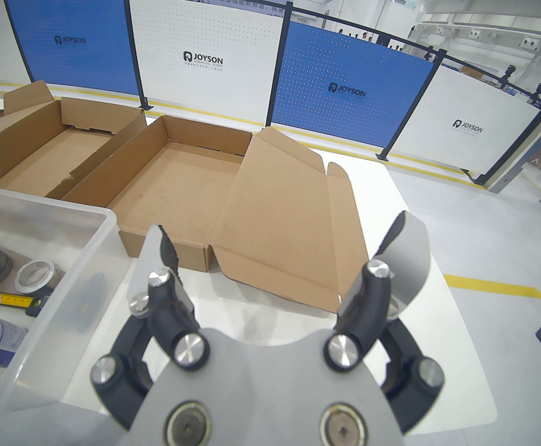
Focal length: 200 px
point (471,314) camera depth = 1.20 metres
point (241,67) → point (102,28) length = 1.45 metres
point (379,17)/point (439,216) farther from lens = Point (379,17)
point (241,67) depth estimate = 2.01 metres
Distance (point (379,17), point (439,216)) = 2.36 metres
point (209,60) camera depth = 1.99 metres
